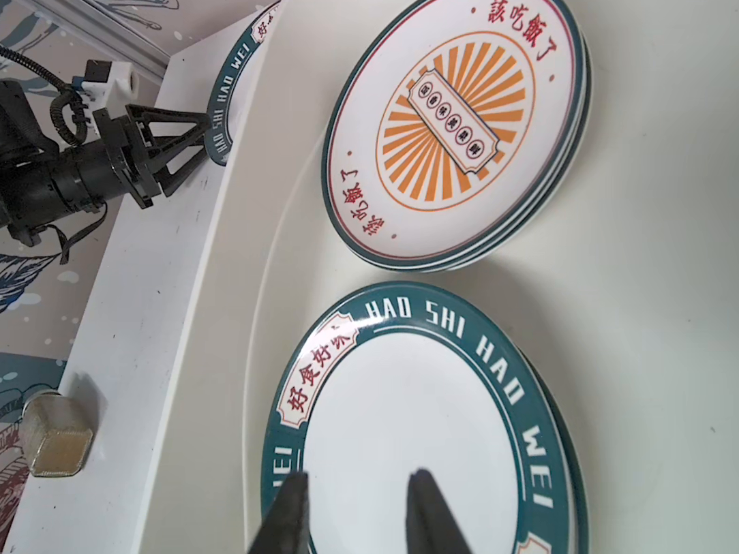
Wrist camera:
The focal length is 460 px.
What's the depth to the green-rimmed plate @ (410, 388), in inches?
Answer: 9.9 inches.
